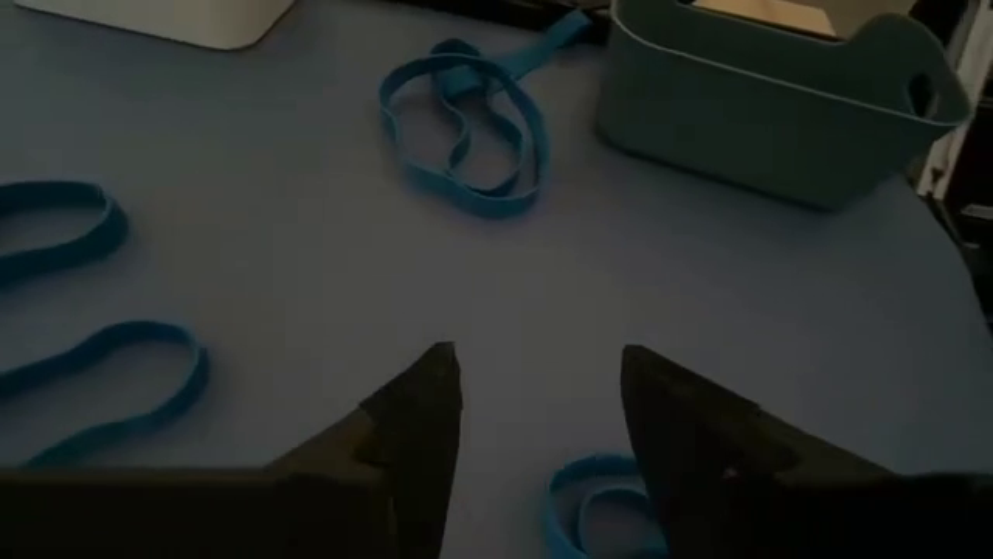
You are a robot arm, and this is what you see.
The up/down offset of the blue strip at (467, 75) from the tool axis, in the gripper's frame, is 7.2 centimeters up.
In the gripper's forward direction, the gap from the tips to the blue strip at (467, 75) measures 25.4 centimeters.
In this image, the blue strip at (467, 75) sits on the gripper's left.
